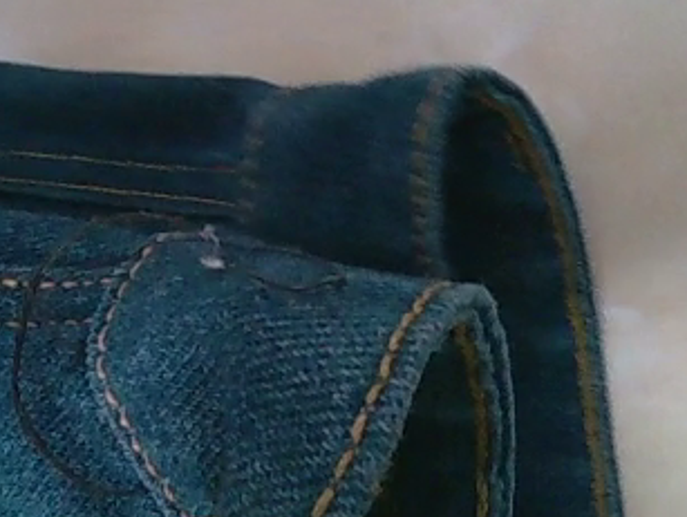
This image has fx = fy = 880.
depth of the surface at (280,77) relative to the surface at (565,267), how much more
1.0 inches
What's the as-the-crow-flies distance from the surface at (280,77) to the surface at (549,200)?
2.3 inches
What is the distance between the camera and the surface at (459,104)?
5.3 inches
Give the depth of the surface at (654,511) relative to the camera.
5.7 inches
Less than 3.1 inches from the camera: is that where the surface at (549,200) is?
no
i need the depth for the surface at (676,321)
5.6 inches
